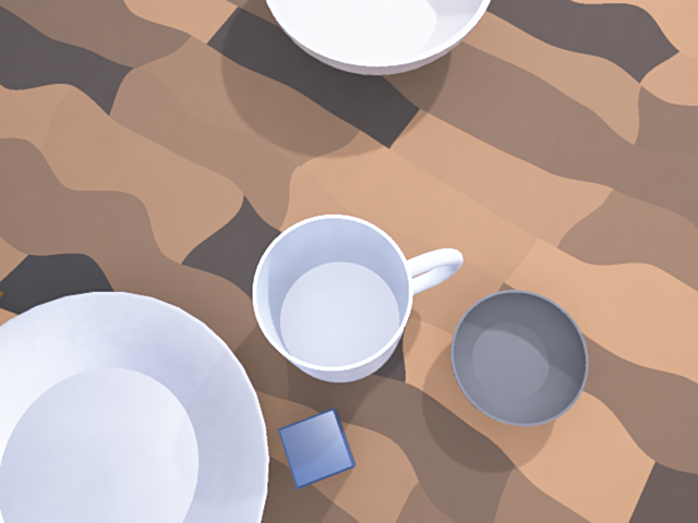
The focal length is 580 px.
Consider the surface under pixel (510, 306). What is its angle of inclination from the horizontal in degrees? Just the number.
48
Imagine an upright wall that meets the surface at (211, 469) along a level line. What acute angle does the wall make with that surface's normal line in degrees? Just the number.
19
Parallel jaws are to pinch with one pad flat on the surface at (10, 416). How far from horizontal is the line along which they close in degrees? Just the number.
71
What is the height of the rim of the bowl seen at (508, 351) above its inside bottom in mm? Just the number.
23
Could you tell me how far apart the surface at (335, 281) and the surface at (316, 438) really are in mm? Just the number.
111
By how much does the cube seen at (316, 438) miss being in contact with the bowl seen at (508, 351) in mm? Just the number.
77
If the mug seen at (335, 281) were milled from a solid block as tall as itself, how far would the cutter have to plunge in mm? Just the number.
86
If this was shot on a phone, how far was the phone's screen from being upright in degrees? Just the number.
73
